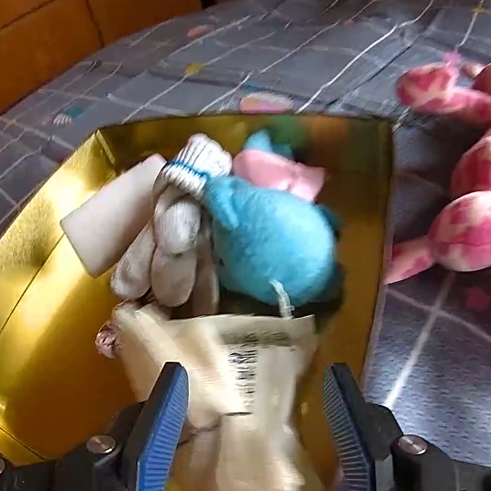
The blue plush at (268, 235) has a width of 0.06 metres.
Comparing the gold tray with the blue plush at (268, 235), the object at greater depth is the gold tray.
